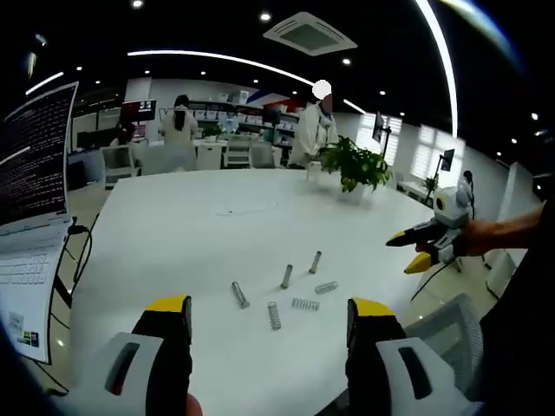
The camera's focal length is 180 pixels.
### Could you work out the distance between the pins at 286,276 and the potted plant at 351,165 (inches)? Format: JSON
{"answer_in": 27.9}

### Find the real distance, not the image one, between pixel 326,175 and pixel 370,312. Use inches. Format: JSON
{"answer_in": 60.8}

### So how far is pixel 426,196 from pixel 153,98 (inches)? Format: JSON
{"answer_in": 276.4}

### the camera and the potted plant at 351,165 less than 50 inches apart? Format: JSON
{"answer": true}

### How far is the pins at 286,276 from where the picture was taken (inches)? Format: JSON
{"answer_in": 13.3}

